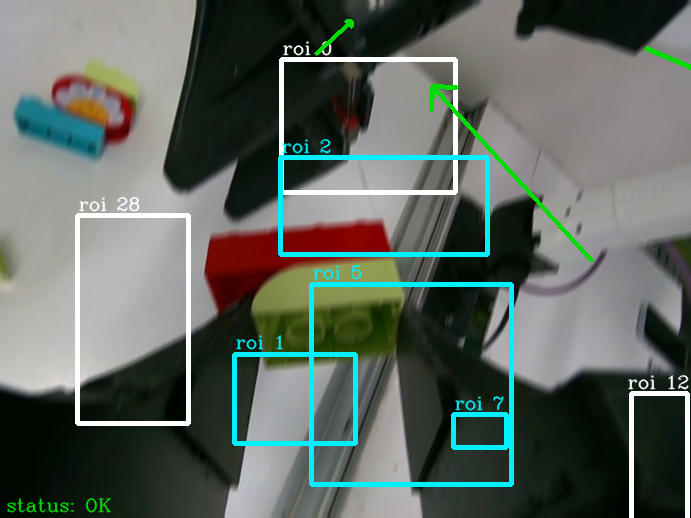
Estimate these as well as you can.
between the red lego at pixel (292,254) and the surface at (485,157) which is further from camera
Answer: the surface at (485,157)
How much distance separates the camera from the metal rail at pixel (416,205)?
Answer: 58cm
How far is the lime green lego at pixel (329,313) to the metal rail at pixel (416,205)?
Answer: 46cm
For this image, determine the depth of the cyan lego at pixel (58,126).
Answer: 35cm
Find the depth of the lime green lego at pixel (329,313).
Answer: 14cm
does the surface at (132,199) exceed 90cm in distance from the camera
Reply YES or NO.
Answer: NO
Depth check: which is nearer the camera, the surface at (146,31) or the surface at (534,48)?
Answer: the surface at (146,31)
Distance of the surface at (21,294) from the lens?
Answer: 34cm
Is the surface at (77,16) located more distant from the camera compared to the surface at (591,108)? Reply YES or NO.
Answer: NO
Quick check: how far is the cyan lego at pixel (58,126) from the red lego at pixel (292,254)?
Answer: 32cm
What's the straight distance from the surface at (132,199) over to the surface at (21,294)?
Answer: 12cm
